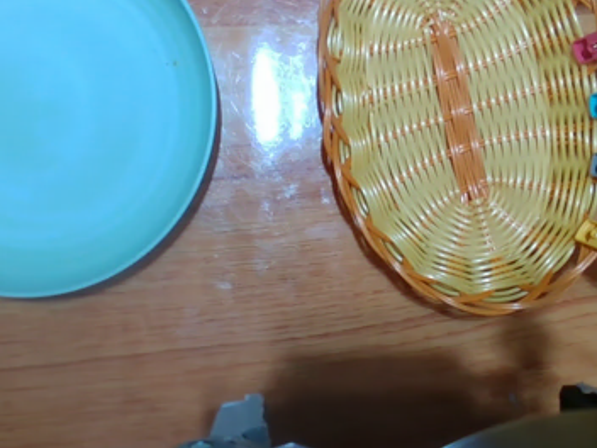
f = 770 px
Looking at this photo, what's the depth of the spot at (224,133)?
About 42.6 cm.
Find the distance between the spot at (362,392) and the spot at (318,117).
About 15.5 cm.
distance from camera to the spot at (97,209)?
About 42.0 cm.
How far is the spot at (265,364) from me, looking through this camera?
About 42.8 cm.
